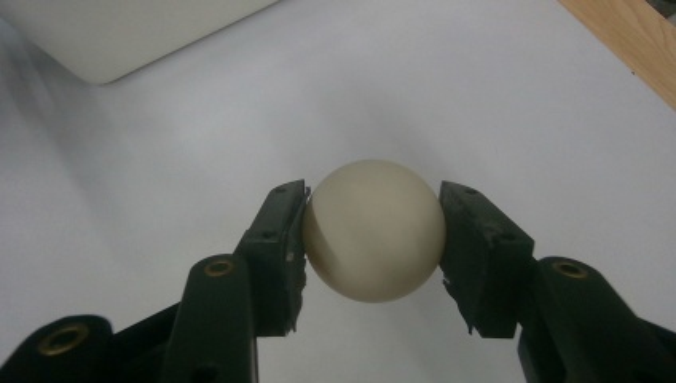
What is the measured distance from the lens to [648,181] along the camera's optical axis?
25.9cm

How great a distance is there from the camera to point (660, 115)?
0.903 ft

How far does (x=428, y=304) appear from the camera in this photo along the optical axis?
229mm

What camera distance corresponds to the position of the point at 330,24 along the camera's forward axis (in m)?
0.288

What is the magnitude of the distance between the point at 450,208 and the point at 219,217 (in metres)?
0.193

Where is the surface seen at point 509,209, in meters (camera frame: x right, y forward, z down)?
(0.124, 0.248, 0.014)

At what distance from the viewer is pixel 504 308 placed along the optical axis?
0.223 ft

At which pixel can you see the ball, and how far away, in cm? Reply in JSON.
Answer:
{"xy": [372, 232], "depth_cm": 7.3}

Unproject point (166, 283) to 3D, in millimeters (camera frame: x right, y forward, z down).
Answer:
(-112, 227, 61)

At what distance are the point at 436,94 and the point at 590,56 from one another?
0.141 m

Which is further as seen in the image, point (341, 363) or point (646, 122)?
point (646, 122)

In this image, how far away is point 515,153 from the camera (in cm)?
26.1

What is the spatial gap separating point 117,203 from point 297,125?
13.8cm

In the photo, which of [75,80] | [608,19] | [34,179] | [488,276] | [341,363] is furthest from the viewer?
[608,19]

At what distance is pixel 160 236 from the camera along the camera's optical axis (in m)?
0.235

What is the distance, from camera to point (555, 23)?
29.7 cm

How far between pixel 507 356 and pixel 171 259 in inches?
9.03

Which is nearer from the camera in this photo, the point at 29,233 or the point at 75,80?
the point at 29,233
